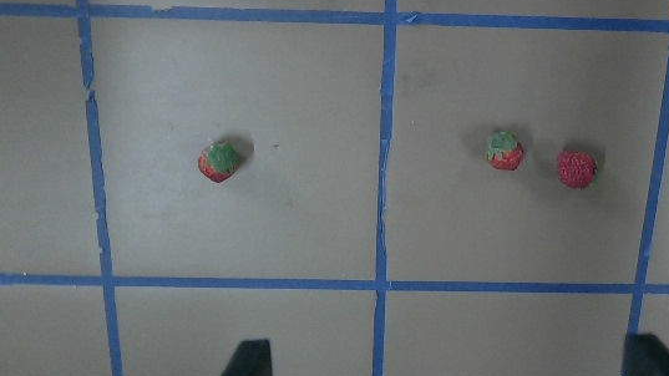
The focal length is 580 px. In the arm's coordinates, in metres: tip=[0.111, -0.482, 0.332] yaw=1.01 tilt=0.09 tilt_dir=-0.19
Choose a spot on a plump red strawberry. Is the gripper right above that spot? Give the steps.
Plump red strawberry: at (577, 166)
Going straight down, the gripper lands at: (406, 138)
Offset right in the picture ≈ 0.140 m
Offset up in the picture ≈ -0.022 m
Picture right, in the arm's axes = (cos(yaw), sin(yaw)) = (cos(1.01), sin(1.01)) = (0.532, 0.847)
Picture up, in the arm's axes = (-sin(yaw), cos(yaw)) = (-0.847, 0.532)
Move = offset right · picture right + offset up · picture up = 0.140 · (0.532, 0.847) + (-0.022) · (-0.847, 0.532) = (0.093, 0.107) m
New position = tip + move = (0.111, -0.482) + (0.093, 0.107) = (0.204, -0.375) m
Length of the move = √(0.093² + 0.107²) = 0.142 m
Lined up (within 0.02 m)? 0.142 ≥ 0.02, so no
